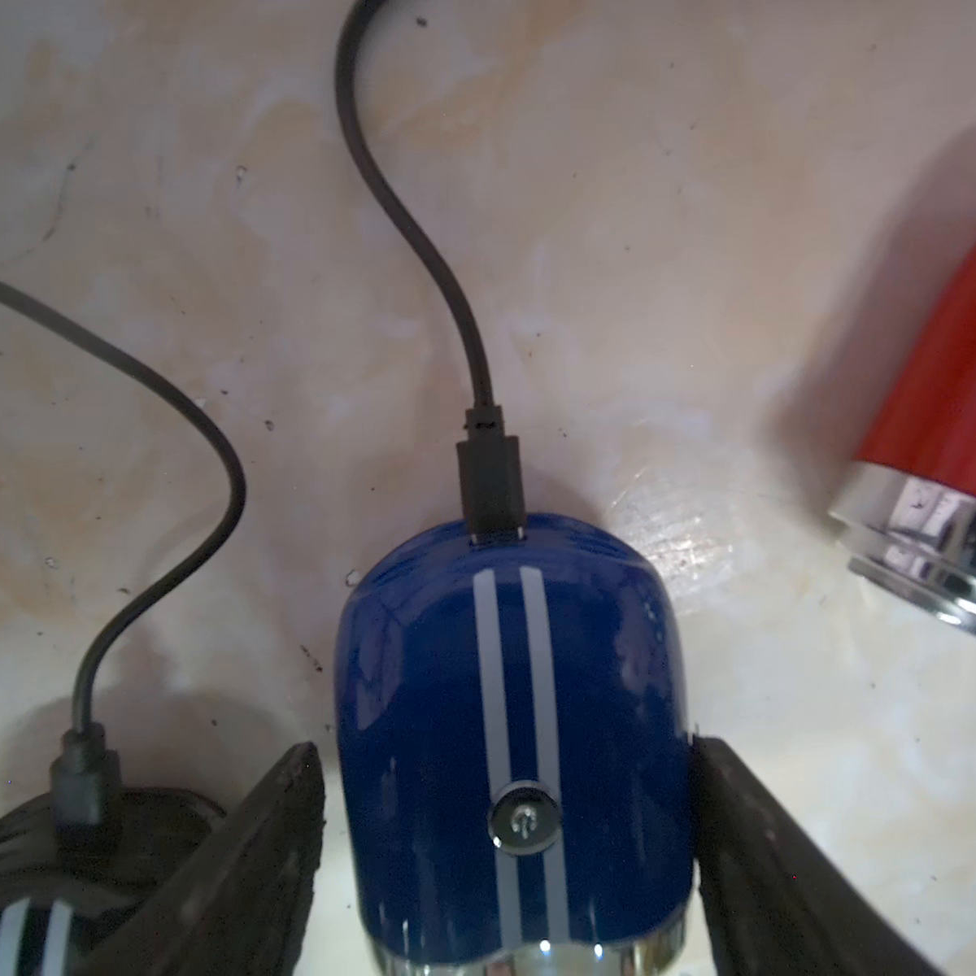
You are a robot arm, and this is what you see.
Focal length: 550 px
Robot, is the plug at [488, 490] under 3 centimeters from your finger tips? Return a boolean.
false
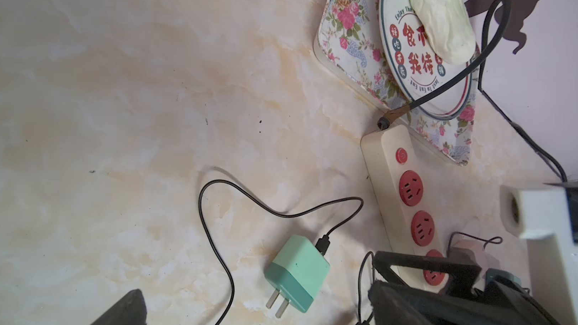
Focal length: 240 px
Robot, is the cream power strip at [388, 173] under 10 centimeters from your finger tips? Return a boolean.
false
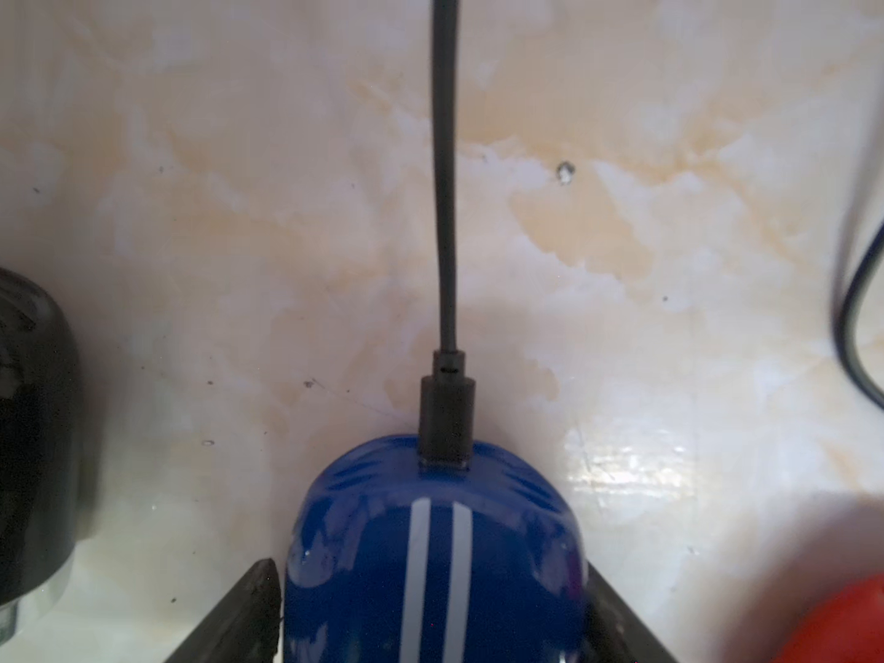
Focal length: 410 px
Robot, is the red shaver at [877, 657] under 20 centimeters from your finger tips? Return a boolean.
true
